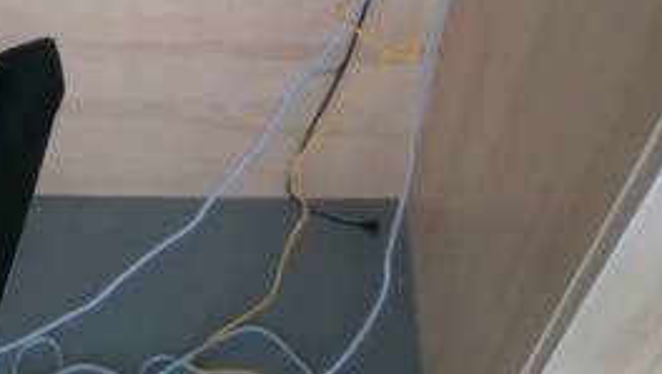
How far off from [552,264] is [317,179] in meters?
0.641

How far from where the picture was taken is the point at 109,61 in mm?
1065

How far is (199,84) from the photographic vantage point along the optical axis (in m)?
1.096

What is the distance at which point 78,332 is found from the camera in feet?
3.780

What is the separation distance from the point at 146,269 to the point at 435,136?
453 mm

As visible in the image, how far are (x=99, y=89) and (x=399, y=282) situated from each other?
496 mm

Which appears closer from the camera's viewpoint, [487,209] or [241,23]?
[487,209]

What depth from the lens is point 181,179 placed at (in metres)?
1.253

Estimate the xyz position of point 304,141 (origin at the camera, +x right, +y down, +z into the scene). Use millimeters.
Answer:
(-36, -63, 1188)

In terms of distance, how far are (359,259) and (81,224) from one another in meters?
0.409

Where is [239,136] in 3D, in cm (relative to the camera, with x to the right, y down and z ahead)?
(-12.8, -7.0, 117.8)

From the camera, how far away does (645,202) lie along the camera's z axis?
50.1 cm

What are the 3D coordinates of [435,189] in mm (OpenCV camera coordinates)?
(133, 4, 1071)

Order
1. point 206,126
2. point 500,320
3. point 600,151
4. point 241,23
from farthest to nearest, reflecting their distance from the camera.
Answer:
point 206,126 → point 241,23 → point 500,320 → point 600,151

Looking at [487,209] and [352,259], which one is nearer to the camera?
[487,209]

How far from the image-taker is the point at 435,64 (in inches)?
41.97

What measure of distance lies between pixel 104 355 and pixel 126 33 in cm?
42.8

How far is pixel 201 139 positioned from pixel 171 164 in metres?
0.072

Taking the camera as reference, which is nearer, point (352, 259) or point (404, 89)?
point (404, 89)

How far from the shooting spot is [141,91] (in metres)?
1.107

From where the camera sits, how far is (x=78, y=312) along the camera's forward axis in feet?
3.825

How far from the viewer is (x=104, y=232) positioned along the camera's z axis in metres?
1.229

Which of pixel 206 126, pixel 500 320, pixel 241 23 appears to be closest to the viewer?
pixel 500 320
